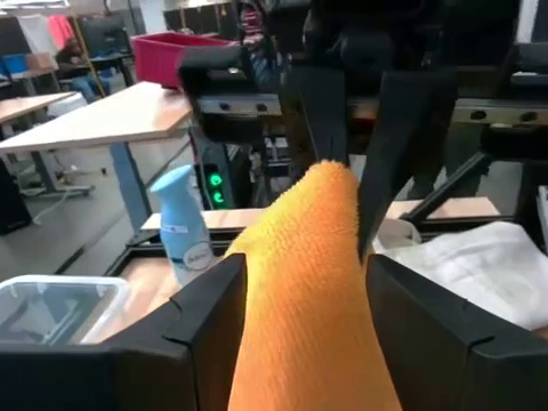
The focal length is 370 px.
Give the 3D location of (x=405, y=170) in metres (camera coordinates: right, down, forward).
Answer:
(0.054, -0.014, 0.151)

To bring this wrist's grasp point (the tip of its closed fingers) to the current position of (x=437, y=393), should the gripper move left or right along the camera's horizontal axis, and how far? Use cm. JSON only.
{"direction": "right", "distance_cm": 2.0}

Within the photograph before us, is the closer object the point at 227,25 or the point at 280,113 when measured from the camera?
the point at 280,113

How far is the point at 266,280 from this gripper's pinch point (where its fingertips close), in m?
0.016

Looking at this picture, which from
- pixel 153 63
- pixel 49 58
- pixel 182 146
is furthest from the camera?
pixel 49 58

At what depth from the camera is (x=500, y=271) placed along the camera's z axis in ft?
1.736

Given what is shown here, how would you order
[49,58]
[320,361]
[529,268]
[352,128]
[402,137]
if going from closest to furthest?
[320,361] < [402,137] < [352,128] < [529,268] < [49,58]

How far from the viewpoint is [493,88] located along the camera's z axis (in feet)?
0.520

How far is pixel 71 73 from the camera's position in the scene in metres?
4.563

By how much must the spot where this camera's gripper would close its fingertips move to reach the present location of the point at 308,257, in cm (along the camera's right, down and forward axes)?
(0.0, -0.3, 0.8)

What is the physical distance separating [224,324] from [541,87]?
0.165 meters

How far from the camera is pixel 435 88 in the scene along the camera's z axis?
0.468ft

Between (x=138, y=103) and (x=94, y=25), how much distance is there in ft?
11.250

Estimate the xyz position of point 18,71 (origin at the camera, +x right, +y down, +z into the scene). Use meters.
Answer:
(-2.885, -1.517, 4.176)

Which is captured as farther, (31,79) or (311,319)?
(31,79)

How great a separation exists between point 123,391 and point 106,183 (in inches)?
160.79

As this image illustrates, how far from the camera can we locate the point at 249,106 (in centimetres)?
19.3

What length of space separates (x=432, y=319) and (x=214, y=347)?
0.042m

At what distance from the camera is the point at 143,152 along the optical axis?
155.47 inches

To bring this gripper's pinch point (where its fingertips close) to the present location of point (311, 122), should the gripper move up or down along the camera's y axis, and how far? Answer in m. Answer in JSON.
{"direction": "up", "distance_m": 0.055}

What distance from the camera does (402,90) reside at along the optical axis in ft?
0.479

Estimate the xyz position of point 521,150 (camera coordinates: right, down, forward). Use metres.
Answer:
(0.121, -0.027, 0.179)

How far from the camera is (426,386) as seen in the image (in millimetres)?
73

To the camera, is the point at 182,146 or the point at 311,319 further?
the point at 182,146

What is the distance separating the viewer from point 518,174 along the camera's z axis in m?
0.618

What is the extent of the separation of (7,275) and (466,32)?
296.0 cm

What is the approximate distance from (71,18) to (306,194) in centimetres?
552.6
